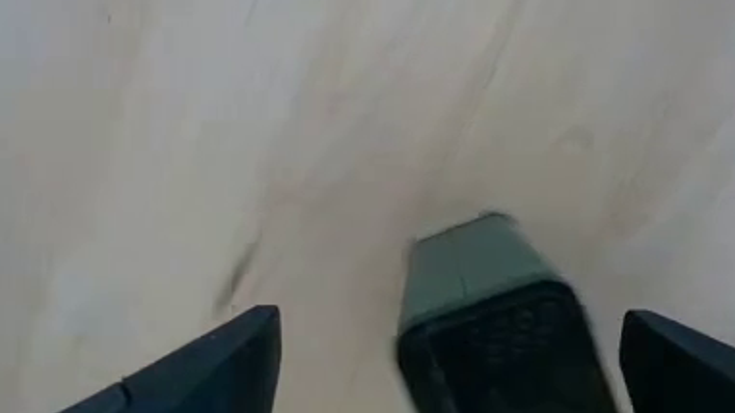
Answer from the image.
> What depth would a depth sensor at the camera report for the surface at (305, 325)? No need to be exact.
The camera is 0.18 metres from the surface at (305, 325).
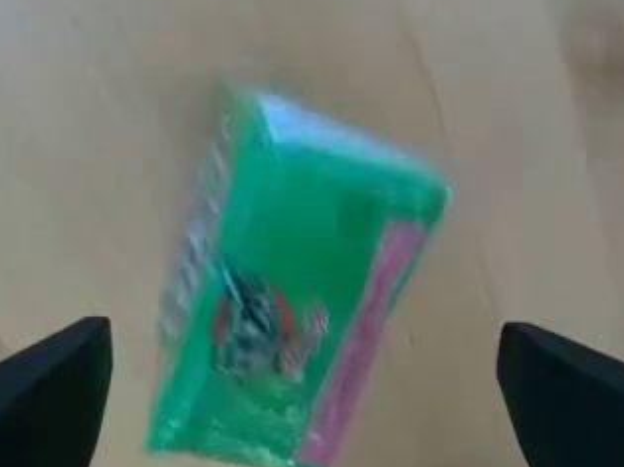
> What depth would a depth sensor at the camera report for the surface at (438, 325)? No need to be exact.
The camera is 0.26 metres from the surface at (438, 325).
